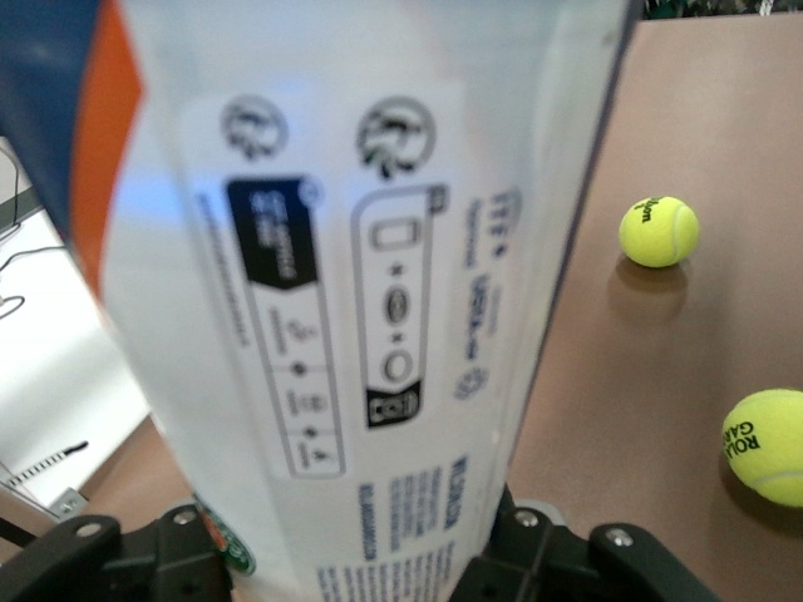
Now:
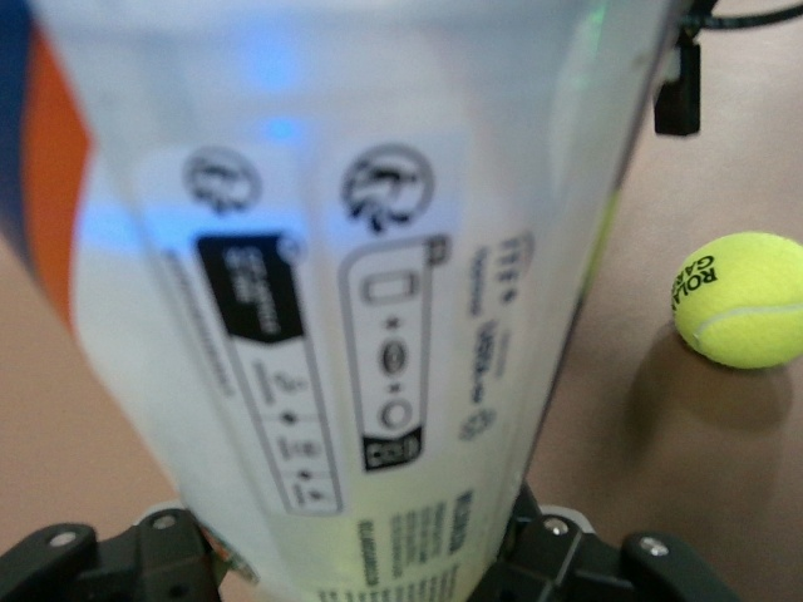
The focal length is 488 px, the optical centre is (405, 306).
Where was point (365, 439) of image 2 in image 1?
moved
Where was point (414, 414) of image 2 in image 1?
moved
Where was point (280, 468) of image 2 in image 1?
moved
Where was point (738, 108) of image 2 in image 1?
[738, 185]
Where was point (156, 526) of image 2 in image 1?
on the gripper
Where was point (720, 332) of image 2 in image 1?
[774, 488]
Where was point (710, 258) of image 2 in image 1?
[750, 424]
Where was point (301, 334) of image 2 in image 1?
moved
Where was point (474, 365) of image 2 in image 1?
moved
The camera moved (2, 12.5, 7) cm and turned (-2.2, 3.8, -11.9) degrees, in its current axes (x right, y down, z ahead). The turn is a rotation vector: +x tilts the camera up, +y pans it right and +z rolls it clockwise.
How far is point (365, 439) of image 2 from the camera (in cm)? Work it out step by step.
In image 1: it moved, so can't triangulate
Estimated depth: about 6.1 cm
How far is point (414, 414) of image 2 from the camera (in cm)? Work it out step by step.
In image 1: it moved, so can't triangulate
Estimated depth: about 6.1 cm
